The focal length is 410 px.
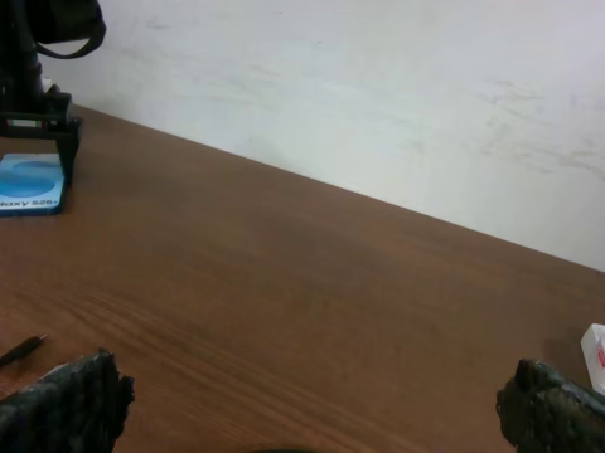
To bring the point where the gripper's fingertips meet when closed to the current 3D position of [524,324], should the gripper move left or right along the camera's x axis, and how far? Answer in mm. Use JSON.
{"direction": "right", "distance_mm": 232}

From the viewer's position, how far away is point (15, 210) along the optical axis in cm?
44.1

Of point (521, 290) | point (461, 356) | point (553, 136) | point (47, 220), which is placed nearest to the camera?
point (461, 356)

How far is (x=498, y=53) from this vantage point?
1.669 ft

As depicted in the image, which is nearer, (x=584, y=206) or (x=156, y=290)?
(x=156, y=290)

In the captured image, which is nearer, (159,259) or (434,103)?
(159,259)

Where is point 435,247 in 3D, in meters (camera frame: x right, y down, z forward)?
(0.178, 0.028, 0.538)

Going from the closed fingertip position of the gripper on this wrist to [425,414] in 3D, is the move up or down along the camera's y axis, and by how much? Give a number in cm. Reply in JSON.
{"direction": "down", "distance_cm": 10.8}

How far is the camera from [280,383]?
0.309 meters

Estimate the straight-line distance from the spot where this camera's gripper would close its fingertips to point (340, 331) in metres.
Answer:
0.283

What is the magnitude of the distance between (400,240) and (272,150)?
27.3 centimetres

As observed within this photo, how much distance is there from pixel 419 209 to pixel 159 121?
18.93 inches

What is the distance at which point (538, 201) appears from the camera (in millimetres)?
560

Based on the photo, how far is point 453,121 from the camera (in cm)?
56.2

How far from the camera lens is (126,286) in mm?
376

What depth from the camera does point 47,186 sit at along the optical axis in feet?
1.600

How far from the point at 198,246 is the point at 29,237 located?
16.3cm

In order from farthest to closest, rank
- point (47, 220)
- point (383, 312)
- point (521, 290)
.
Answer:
point (521, 290), point (47, 220), point (383, 312)

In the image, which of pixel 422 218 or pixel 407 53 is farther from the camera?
pixel 422 218

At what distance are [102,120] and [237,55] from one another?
0.953 feet

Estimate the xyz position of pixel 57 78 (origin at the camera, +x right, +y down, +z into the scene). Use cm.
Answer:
(-46.5, -28.2, 79.0)

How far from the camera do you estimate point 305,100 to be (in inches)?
24.81

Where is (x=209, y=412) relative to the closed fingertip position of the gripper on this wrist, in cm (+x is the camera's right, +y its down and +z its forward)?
(-6.6, 9.2, 18.5)

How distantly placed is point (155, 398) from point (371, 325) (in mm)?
195

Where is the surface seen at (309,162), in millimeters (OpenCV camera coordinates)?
(12, -104, 669)

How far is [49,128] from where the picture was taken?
1.451ft

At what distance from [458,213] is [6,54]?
0.577m
